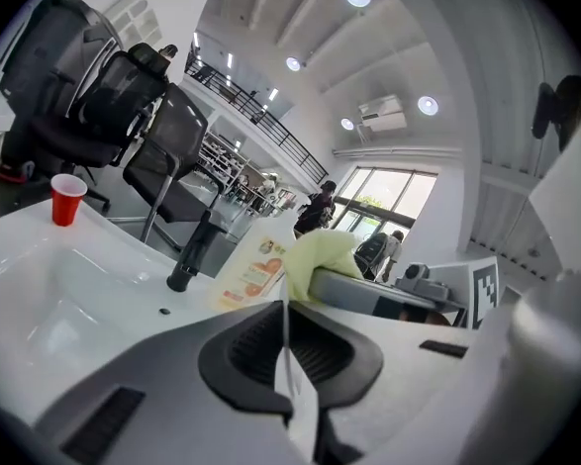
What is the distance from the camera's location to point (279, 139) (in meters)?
5.234

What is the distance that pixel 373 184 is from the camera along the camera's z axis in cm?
477.7

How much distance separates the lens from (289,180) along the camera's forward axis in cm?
612.2

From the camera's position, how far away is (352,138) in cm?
551.4

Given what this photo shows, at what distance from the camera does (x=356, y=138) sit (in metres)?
5.363

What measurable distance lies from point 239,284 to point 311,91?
6.921 meters

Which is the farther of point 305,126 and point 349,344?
point 305,126

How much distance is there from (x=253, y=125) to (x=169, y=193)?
17.601 ft

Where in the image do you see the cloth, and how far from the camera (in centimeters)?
(328, 260), 12.0 centimeters

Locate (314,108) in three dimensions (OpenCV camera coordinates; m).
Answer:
(0.984, -4.886, 4.854)

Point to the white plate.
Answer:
(287, 363)

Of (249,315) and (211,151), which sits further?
(211,151)

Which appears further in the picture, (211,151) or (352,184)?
(352,184)

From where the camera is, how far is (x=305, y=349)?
0.083m

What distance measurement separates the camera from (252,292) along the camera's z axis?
303 millimetres

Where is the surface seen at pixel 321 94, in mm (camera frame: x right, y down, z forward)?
(1234, -5274, 4452)

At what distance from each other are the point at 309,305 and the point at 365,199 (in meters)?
5.430

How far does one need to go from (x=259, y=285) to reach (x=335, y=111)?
690.0 centimetres

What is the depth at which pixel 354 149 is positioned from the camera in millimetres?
5202
